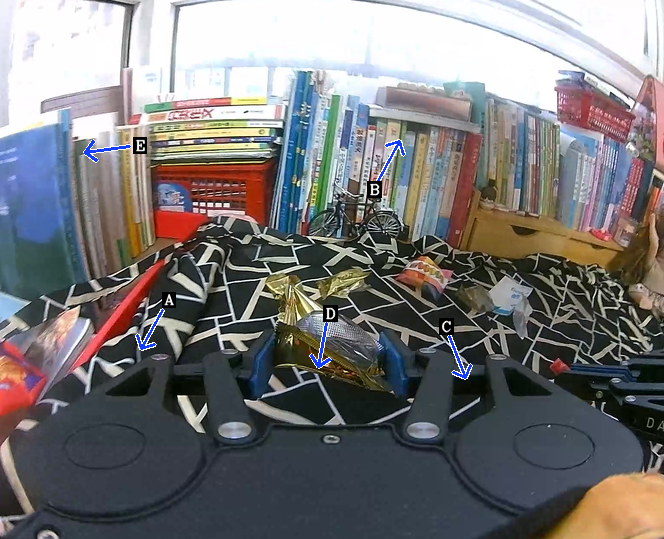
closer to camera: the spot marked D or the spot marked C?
spot marked C

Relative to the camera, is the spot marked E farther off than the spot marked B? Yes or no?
no

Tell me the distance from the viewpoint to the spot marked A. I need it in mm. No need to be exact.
264

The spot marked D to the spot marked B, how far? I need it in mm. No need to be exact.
493

